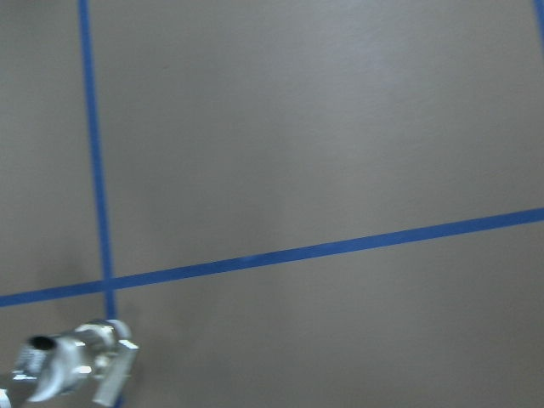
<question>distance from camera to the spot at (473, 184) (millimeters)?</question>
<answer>Relative to the camera, the spot at (473, 184) sits at a depth of 318 mm.</answer>
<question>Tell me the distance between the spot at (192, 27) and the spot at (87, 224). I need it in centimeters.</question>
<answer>The 3D distance between the spot at (192, 27) and the spot at (87, 224) comes to 20.4 cm.</answer>
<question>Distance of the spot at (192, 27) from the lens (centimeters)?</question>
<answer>The spot at (192, 27) appears at a camera distance of 36.1 cm.</answer>
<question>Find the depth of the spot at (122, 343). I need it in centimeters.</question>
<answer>The spot at (122, 343) appears at a camera distance of 31.3 cm.</answer>
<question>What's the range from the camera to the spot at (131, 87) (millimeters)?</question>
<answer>The spot at (131, 87) lies at roughly 362 mm from the camera.</answer>
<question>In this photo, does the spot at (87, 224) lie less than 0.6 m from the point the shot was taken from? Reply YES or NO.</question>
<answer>YES.</answer>
